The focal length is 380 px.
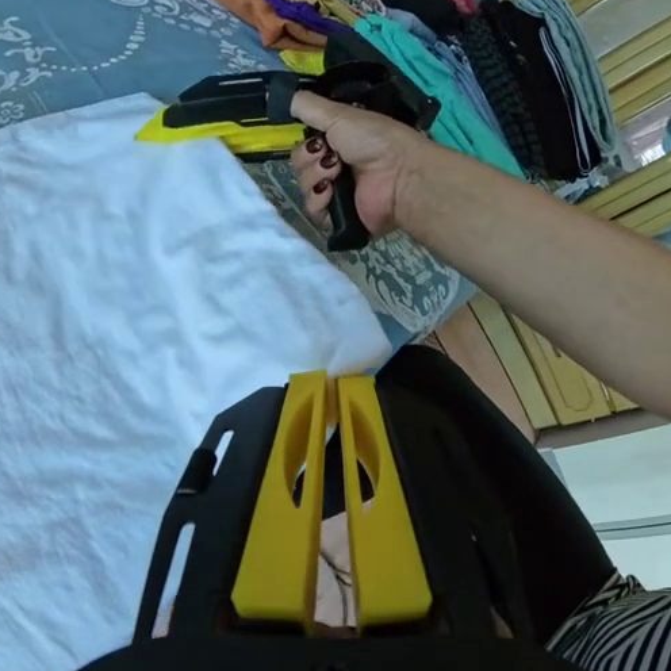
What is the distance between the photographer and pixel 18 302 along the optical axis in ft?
0.680

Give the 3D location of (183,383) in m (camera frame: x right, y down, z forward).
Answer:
(-0.105, 0.031, 0.248)

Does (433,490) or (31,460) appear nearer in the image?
(433,490)

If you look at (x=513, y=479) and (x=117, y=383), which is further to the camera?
(x=513, y=479)

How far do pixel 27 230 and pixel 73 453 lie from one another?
17.2cm

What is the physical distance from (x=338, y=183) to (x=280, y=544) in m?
0.239

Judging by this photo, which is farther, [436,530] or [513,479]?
[513,479]

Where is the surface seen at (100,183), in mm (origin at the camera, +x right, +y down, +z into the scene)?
(-194, -133, 272)

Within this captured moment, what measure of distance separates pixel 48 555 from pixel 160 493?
8.3 cm

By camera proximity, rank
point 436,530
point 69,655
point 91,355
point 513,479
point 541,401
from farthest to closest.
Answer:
point 541,401 > point 513,479 > point 91,355 > point 69,655 > point 436,530

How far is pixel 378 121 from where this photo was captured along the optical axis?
226 millimetres

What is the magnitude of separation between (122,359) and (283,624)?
0.229 m

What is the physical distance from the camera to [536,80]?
2.141ft

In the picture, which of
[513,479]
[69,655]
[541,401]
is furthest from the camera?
[541,401]

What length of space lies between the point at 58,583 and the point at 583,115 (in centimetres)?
103.1

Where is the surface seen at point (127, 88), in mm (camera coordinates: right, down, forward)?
(-223, -279, 336)

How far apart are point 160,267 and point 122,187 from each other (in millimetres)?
87

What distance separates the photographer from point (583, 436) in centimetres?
146.3

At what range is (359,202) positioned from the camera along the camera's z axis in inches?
9.98

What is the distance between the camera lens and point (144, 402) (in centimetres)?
23.1

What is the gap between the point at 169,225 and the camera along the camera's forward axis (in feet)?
0.927

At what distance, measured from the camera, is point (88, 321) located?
23.1 cm

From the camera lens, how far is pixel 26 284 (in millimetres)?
215
